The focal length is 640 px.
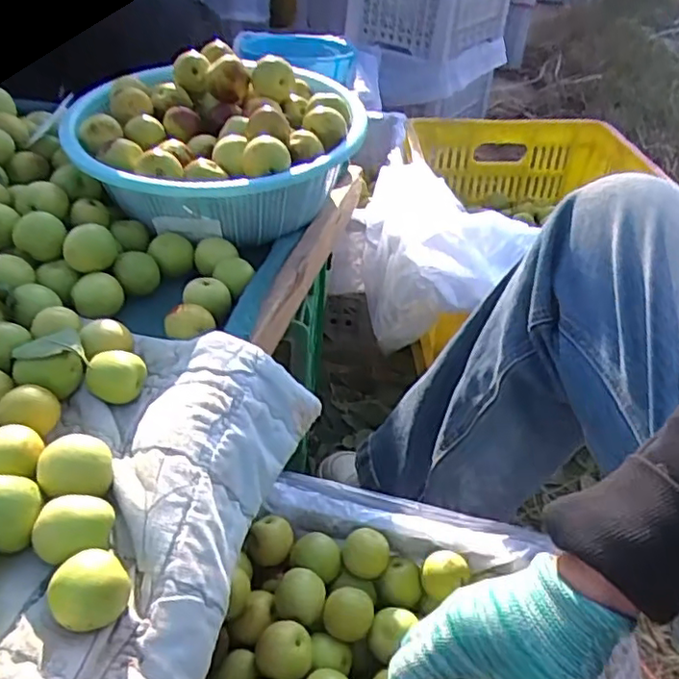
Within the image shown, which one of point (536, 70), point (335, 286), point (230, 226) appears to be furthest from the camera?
point (536, 70)

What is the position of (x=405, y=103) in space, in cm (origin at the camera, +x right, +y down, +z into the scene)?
(16.3, -58.5, 157.6)

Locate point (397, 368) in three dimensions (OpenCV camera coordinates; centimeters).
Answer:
(8.8, 4.5, 96.7)

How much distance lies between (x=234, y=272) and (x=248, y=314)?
0.056 m

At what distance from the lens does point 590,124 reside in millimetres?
1111

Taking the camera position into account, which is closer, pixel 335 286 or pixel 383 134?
pixel 335 286

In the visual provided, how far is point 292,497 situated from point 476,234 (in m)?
0.340

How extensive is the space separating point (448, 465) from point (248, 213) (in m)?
0.276

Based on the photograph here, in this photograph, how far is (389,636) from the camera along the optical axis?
445 mm

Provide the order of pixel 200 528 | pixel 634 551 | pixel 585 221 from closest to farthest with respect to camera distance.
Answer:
pixel 634 551 < pixel 200 528 < pixel 585 221

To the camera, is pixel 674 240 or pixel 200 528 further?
pixel 674 240

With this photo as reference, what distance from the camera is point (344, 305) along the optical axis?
1.005 meters

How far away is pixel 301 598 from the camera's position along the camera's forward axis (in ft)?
1.510

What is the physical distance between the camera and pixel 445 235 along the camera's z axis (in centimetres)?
68.2

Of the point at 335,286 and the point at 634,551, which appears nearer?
the point at 634,551

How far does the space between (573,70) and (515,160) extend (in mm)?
1155

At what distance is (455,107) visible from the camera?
5.431 feet

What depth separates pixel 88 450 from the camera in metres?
0.345

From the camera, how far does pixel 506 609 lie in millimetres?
320

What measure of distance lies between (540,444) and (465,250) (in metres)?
0.244

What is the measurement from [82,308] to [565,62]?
6.710 ft

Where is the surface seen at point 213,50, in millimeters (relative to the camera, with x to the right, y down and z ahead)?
(-129, -298, 655)

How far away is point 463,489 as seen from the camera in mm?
560
